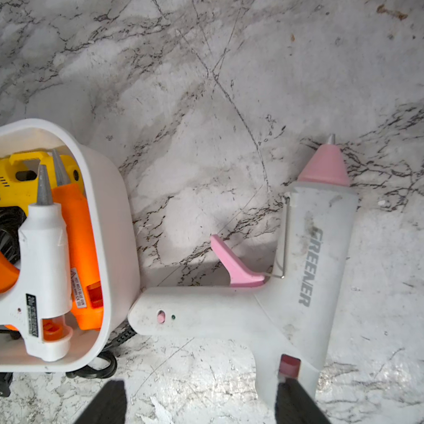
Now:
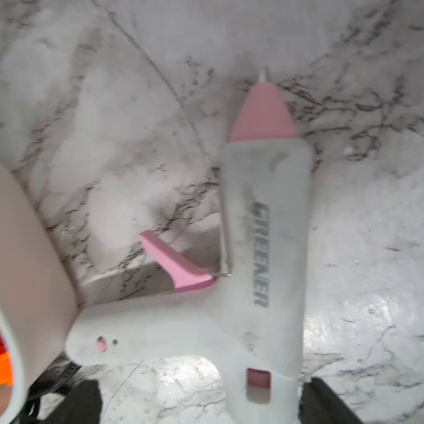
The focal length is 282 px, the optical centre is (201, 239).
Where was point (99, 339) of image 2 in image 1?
[160, 313]
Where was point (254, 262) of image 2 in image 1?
[304, 270]
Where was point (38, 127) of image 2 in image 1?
[140, 144]
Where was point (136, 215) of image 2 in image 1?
[204, 224]
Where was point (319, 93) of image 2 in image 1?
[364, 157]
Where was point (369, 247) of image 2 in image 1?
[390, 280]
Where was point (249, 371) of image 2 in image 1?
[283, 356]
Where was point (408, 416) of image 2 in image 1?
out of view
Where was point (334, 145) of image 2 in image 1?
[371, 196]
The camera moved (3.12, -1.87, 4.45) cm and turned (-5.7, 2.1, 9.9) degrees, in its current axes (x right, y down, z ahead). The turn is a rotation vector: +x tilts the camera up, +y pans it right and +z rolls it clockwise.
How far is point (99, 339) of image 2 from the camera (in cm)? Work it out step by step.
Match in image 1: (160, 313)
Lens distortion: small, but non-square pixels can throw off triangulation
Depth by eye ≈ 16.9 cm
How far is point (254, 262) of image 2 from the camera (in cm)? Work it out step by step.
Match in image 1: (304, 270)
Lens distortion: small
With the camera's turn undone = (304, 270) rotated by (5.7, -2.1, -9.9) degrees = (294, 225)
Parallax in x = 294 - 254 = 40 px
Pixels from centre = 294 - 201 = 93 px
Depth = (focal length * move right - pixels from centre * move ahead) / parallax = (282 * 3.12 - 93 * 4.45) / 40 = (879.84 - 413.85) / 40 = 465.99 / 40 = 11.6 cm
